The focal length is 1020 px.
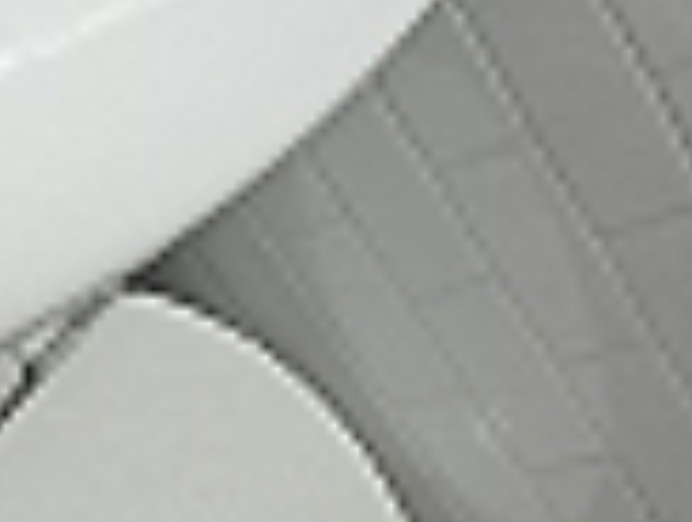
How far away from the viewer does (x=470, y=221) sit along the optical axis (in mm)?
624

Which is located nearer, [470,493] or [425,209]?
[425,209]

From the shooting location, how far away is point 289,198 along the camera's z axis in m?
0.700

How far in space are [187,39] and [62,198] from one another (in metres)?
0.060

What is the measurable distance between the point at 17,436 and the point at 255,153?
40.9 cm

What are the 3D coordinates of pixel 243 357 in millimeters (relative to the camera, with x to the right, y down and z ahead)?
(-72, 70, 748)

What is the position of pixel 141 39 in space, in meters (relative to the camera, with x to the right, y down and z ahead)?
(-0.051, -0.056, 0.264)

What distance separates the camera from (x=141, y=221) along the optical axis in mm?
256

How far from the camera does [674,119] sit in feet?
1.692

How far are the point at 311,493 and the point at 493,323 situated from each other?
8.20 inches

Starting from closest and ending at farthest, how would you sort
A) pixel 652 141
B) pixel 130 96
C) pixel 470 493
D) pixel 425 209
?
pixel 130 96, pixel 652 141, pixel 425 209, pixel 470 493

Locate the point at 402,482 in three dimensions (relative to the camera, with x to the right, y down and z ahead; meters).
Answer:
(0.046, 0.176, 0.806)

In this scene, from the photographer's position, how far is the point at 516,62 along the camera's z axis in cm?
54.8

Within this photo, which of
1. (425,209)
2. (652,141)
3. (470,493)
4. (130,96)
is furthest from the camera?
(470,493)

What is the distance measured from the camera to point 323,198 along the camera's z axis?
2.238 feet

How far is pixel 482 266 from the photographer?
2.092 ft

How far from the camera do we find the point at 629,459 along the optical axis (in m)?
0.660

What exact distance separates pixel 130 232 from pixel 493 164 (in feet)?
1.209

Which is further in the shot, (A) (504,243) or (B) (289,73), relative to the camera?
(A) (504,243)

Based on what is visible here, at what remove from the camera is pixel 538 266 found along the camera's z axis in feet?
2.013

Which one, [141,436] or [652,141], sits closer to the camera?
[652,141]

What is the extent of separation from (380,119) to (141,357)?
0.761 ft

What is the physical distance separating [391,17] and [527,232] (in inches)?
11.38
